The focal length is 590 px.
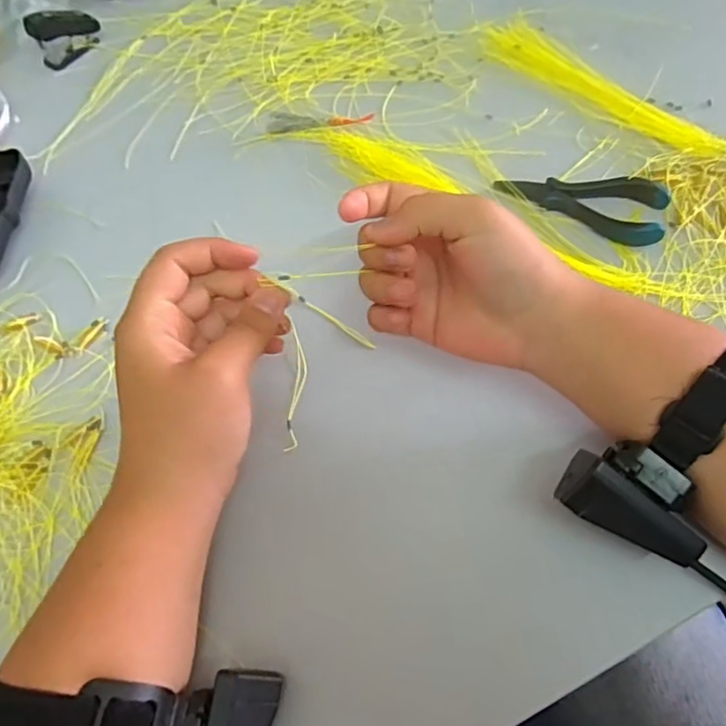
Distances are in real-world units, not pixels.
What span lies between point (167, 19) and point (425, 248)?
42.0cm

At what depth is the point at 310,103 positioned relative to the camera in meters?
0.505

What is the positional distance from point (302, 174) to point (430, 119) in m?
0.113

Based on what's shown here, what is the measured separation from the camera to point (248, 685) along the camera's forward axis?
276mm

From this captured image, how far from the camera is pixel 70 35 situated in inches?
22.52

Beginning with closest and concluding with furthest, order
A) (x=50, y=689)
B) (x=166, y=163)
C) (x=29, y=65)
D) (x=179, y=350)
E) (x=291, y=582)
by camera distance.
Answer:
(x=50, y=689)
(x=179, y=350)
(x=291, y=582)
(x=166, y=163)
(x=29, y=65)

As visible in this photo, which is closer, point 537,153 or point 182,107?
point 537,153

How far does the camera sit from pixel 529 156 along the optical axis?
0.433 meters

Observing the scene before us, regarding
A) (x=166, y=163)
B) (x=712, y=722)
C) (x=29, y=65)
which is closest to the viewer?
(x=712, y=722)

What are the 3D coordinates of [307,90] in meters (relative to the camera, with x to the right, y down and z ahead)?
(-0.042, -0.227, 0.511)

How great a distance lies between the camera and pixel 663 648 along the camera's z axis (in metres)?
0.417

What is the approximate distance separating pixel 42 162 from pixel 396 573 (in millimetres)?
414

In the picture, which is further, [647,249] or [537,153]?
[537,153]

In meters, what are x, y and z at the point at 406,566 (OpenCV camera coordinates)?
(0.029, 0.122, 0.352)

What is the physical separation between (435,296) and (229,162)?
0.813 feet

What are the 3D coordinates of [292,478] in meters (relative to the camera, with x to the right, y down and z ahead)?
(-0.038, 0.069, 0.356)

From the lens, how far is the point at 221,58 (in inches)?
21.39

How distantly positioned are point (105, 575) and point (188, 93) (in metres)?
0.413

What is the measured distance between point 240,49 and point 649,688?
2.035 feet

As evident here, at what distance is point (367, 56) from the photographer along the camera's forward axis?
52.1cm

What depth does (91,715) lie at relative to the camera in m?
0.244

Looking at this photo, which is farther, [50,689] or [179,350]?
[179,350]

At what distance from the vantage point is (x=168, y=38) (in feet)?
1.871
